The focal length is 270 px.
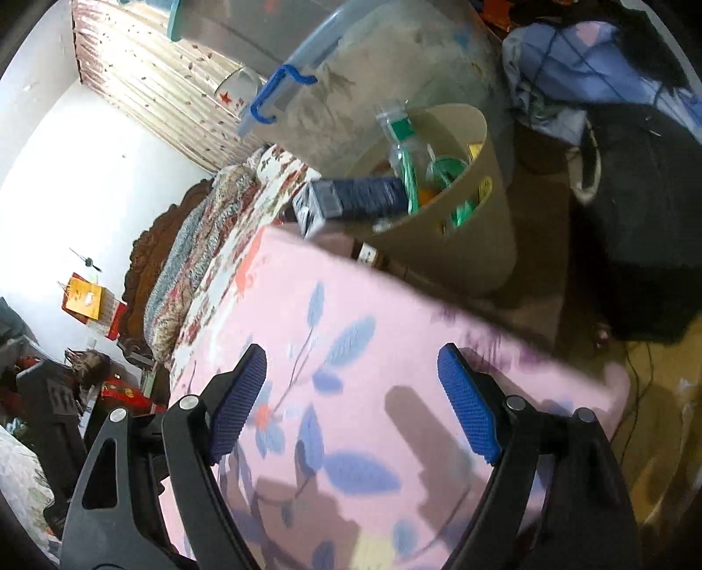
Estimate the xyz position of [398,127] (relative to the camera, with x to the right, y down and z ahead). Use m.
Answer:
(0.061, -0.197, 0.302)

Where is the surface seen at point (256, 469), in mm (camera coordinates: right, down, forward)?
(-79, 156, 175)

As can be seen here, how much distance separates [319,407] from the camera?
6.54 inches

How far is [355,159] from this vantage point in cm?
47.0

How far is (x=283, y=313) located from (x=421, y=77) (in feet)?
1.098

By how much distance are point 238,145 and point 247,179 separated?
1.475ft

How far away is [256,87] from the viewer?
403 millimetres

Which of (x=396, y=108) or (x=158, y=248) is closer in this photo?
(x=396, y=108)

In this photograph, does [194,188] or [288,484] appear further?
[194,188]

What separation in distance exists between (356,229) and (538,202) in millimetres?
323

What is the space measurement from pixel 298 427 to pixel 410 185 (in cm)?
21.6

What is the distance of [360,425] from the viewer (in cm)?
13.7

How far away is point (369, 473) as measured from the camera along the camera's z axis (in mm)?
116

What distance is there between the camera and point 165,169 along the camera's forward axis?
1.924 metres

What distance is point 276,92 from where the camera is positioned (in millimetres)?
323

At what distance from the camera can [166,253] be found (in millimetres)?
1954

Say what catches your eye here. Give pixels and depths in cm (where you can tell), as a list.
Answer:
- dark blue carton (355, 197): 25.0 cm
- bottle (402, 145)
- bin (474, 236): 24.6 cm

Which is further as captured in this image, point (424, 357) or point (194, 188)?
point (194, 188)
